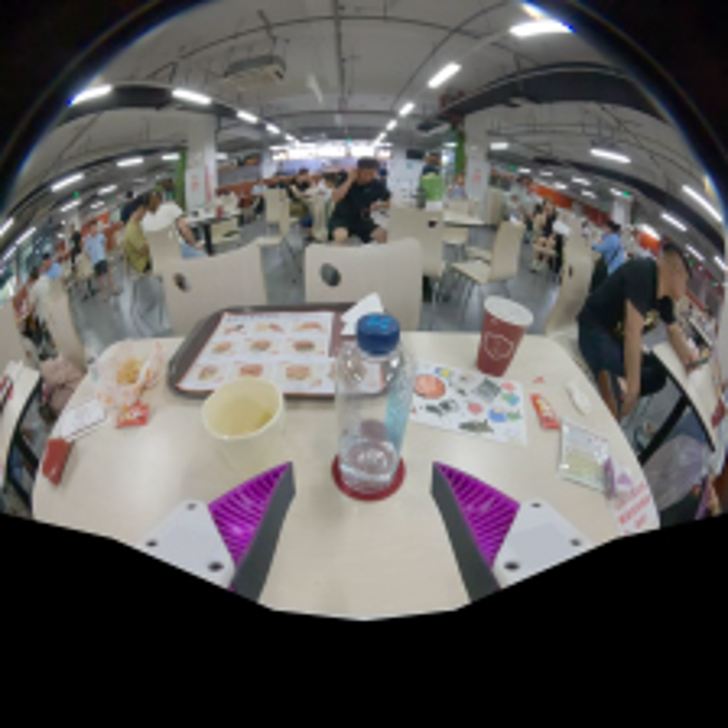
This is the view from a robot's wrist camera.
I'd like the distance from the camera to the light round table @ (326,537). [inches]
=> 10 inches
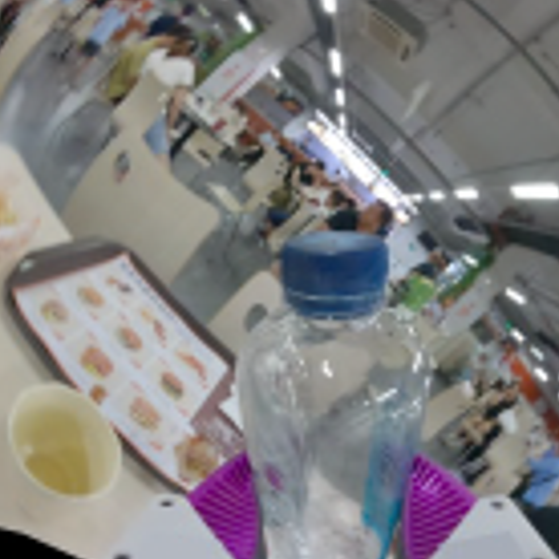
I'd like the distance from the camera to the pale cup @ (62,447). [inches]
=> 9 inches
